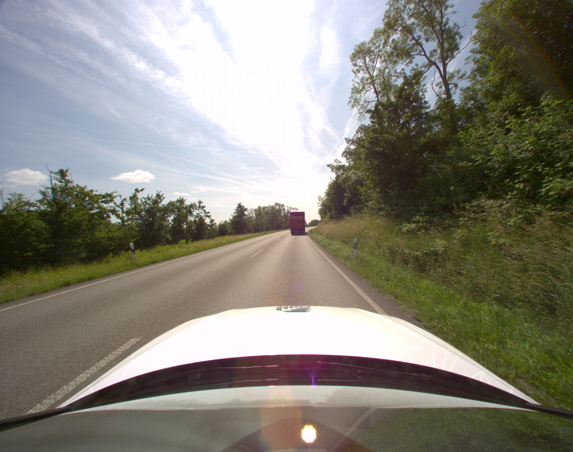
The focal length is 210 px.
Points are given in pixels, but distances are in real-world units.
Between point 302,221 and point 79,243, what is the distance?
26719mm

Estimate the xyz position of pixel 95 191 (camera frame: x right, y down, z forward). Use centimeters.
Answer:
(-2121, -360, 2335)

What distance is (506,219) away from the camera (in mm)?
5605

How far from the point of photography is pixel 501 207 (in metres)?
5.80

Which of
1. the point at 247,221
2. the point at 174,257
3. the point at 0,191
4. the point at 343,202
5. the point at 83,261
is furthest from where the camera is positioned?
the point at 247,221

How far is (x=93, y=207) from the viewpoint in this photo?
20355 millimetres

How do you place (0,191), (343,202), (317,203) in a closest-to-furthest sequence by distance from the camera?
1. (0,191)
2. (343,202)
3. (317,203)

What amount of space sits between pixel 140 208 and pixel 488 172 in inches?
1329

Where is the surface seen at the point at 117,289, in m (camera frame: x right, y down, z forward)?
(-4.53, 1.67, 5.60)

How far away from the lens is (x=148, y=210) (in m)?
29.6

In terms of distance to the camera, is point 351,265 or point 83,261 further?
point 83,261

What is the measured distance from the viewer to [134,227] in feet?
81.4

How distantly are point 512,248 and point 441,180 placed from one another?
6676mm

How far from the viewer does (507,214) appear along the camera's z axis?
5758 mm

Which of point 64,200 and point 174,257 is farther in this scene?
point 64,200

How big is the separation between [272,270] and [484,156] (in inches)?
354

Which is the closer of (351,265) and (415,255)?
(415,255)

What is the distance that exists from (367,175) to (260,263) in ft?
44.8

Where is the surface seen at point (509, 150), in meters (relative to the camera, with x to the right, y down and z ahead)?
(7.66, -2.56, 7.49)

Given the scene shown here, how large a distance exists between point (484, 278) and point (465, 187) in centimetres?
512

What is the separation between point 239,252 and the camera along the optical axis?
42.8ft

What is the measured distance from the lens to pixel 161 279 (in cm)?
655

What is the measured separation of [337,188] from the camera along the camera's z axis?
31.4m
